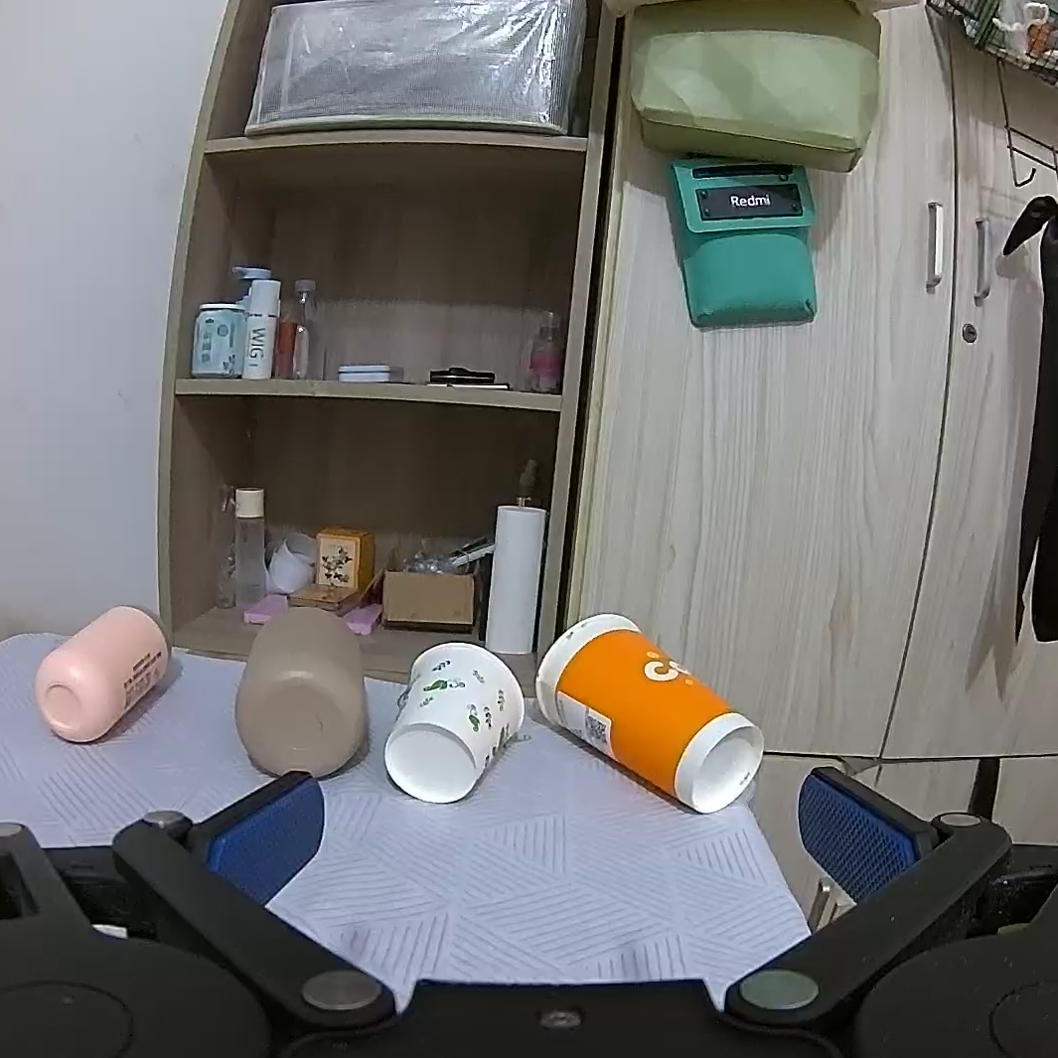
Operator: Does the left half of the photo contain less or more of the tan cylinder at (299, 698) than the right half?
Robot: more
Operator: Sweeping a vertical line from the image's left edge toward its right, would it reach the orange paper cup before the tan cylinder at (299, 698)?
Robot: no
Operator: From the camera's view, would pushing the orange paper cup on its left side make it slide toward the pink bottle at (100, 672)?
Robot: no
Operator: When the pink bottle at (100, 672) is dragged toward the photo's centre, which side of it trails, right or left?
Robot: left
